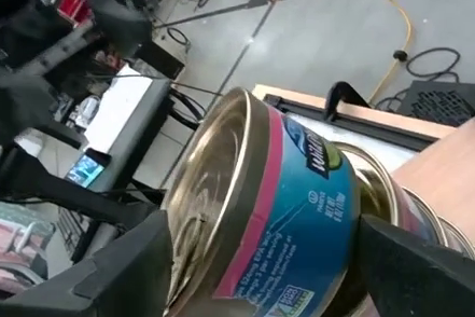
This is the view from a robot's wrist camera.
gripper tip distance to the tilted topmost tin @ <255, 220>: 0.7 in
